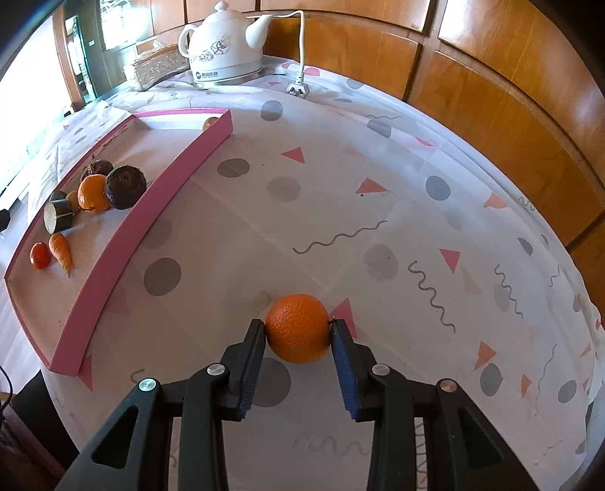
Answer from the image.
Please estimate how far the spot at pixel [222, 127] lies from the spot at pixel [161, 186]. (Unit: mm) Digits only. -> 103
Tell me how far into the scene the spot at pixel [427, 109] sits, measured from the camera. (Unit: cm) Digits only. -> 26.5
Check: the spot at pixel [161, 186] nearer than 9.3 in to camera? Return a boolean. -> True
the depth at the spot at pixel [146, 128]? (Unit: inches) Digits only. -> 9.6
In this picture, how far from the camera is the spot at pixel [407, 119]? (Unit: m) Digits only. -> 0.266
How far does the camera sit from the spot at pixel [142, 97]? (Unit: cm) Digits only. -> 33.5
